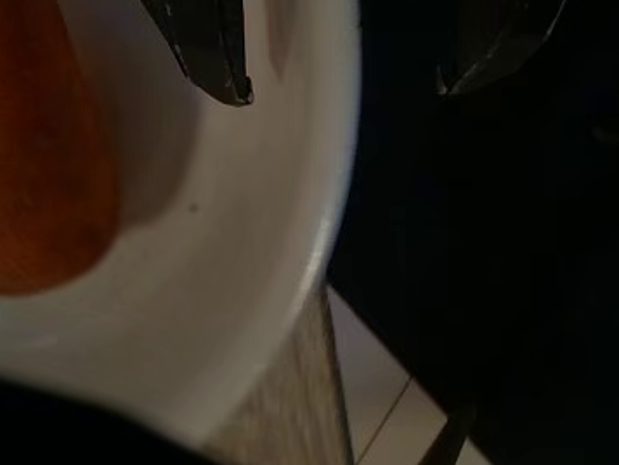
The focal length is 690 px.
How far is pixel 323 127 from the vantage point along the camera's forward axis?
86 millimetres

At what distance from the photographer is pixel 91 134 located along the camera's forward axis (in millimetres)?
129

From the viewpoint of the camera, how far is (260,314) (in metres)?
0.099

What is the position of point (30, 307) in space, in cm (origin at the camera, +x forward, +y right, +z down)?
(13.5, -5.5, 1.5)

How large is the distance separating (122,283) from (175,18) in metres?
0.067

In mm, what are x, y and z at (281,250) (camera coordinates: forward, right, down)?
(96, -4, 2)

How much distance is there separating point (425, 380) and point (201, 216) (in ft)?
2.782

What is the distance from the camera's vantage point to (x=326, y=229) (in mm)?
92

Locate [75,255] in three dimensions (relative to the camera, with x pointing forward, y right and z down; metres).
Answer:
(0.133, -0.046, 0.005)

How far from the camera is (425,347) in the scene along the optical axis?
915 mm

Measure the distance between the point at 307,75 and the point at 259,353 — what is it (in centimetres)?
4.0

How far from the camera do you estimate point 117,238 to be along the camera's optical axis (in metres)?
0.134

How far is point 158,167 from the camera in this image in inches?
5.25

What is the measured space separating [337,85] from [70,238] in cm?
7.2

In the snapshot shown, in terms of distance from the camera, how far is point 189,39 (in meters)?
0.078

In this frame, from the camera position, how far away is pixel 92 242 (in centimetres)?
13.4
